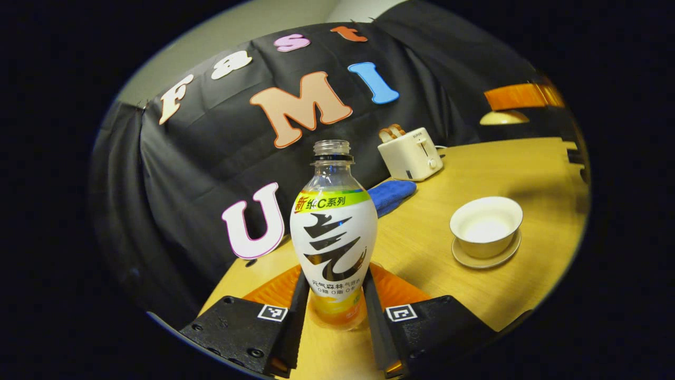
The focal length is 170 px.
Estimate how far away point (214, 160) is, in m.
0.576
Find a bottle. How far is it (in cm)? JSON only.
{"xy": [334, 214], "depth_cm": 8.7}
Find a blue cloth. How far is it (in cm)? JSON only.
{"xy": [390, 191], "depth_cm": 42.5}
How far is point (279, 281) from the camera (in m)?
0.102
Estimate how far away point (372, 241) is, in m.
0.098
